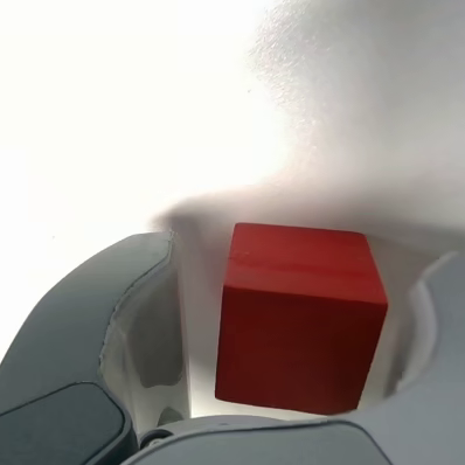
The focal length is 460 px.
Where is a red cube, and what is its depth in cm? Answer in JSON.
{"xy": [303, 296], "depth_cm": 11.0}
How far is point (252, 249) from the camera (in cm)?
12.9
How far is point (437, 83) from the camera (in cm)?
11.6
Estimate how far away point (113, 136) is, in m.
0.14
